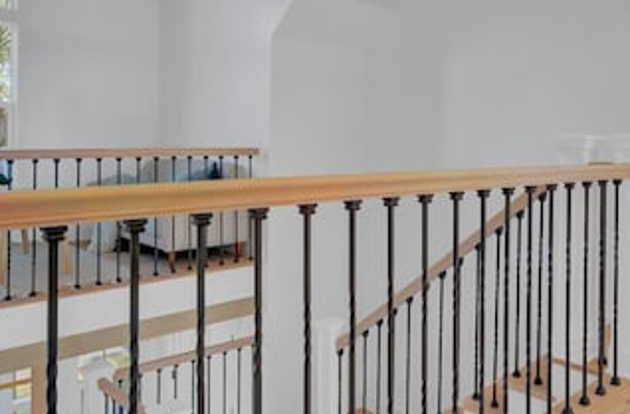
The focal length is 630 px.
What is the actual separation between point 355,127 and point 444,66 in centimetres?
120

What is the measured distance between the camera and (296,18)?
203 inches

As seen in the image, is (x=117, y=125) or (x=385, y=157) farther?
(x=117, y=125)

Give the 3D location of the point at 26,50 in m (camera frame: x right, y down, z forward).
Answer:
(-2.68, -1.52, 6.40)

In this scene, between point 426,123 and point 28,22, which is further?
point 28,22

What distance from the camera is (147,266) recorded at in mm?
5526

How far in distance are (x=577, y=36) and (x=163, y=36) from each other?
4.52 metres

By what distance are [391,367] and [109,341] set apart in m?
3.44

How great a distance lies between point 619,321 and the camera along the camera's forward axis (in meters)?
2.58

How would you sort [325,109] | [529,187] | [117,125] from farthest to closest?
1. [117,125]
2. [325,109]
3. [529,187]

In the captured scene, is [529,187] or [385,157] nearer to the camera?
[529,187]

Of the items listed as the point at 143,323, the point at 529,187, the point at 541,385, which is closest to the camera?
the point at 529,187

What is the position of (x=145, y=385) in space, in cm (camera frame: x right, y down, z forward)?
(-142, 153, 601)

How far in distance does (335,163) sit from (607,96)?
2.66 m

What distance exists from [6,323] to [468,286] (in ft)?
10.1

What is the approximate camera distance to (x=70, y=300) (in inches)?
177

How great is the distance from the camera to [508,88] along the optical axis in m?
4.56

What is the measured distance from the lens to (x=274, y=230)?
5.62 m

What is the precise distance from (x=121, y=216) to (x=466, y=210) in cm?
423

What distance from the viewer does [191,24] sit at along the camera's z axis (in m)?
6.44

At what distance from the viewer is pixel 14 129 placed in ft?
21.0

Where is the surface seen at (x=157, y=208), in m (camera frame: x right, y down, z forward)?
(-0.27, 0.00, 1.17)

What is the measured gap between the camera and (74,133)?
6.67 metres
